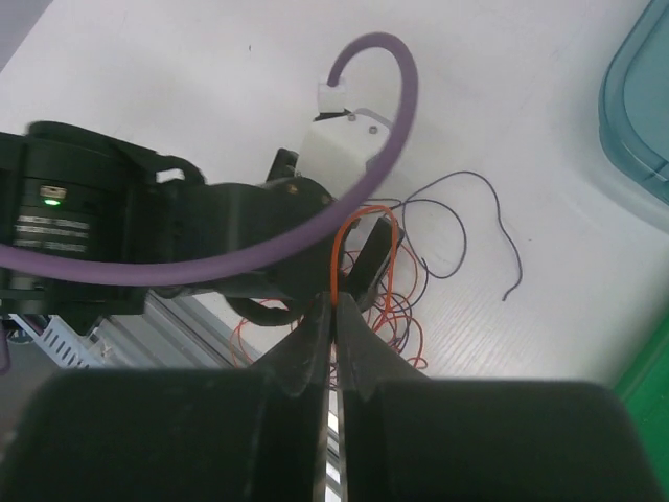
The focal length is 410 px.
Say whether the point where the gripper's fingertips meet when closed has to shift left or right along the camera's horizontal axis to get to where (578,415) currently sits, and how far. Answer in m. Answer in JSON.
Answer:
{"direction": "right", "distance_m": 0.020}

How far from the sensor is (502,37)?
432 mm

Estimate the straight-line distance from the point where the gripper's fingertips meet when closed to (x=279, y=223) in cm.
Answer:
4.6

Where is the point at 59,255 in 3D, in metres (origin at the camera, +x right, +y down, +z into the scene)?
(-0.114, 0.000, 0.166)

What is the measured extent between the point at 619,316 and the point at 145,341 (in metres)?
0.49

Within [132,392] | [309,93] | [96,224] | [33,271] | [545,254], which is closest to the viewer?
[132,392]

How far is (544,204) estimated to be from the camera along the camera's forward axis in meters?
0.41

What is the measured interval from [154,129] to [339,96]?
1.016ft

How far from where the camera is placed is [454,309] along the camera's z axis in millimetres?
409

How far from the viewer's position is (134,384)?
3.3cm

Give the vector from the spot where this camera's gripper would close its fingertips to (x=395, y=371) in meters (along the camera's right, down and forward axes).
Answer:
(0.013, 0.005, -0.070)

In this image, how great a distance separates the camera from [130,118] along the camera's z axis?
50.3 centimetres

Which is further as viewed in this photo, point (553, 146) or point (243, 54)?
point (243, 54)

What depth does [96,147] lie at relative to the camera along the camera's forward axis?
18.2 centimetres

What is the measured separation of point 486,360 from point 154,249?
1.071ft

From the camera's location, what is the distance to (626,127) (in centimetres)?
32.3

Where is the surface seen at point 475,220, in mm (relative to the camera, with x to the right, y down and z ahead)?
(142, -37, 415)

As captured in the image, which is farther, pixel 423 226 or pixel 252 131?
pixel 252 131

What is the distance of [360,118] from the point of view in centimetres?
26.8

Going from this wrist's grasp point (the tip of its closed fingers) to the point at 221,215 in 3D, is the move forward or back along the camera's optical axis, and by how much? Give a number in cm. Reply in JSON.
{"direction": "forward", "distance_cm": 2.1}

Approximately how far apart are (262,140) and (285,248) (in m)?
0.33

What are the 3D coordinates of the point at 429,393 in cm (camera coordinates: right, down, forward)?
(0.8, 1.1, 3.3)

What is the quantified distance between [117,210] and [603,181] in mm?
424

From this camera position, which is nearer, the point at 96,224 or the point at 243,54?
the point at 96,224

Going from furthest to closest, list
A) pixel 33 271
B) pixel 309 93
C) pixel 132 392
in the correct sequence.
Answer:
pixel 309 93 → pixel 33 271 → pixel 132 392

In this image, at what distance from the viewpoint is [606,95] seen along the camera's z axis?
0.33 meters

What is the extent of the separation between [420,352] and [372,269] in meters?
0.16
